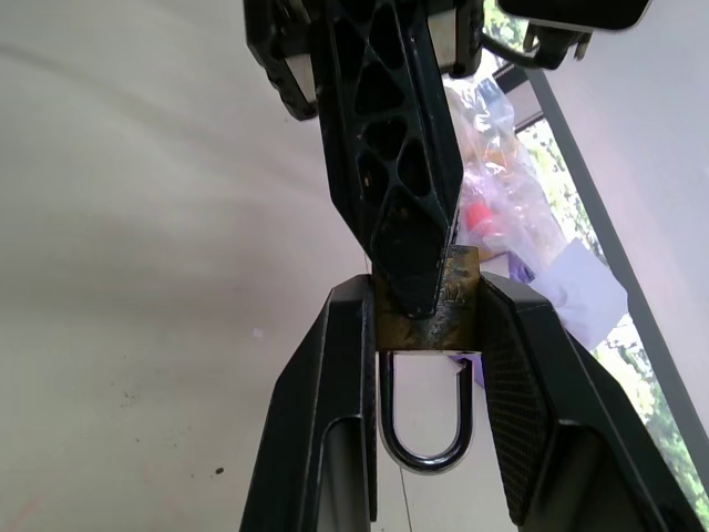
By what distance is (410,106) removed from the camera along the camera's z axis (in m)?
0.083

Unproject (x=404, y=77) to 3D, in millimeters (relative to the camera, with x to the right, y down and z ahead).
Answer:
(11, -37, 84)

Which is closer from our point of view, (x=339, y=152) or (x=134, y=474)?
(x=339, y=152)

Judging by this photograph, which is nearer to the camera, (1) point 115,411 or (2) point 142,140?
(1) point 115,411

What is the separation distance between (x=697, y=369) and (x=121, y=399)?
2.267ft

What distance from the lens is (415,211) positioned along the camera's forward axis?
89mm

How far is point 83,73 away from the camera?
8.38 inches

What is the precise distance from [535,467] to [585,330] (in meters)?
0.395

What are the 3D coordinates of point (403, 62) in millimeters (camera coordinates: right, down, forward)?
(11, -40, 84)

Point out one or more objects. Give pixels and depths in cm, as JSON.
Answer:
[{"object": "brass padlock", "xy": [454, 323], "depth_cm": 9.1}]

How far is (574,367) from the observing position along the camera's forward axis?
0.210 feet

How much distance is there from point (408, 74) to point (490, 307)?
0.156ft

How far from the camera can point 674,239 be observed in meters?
0.599

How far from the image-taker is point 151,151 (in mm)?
224

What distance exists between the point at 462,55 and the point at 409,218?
0.188ft

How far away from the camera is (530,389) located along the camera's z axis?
2.51 inches

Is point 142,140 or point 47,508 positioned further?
point 142,140

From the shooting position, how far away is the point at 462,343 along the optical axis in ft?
0.295
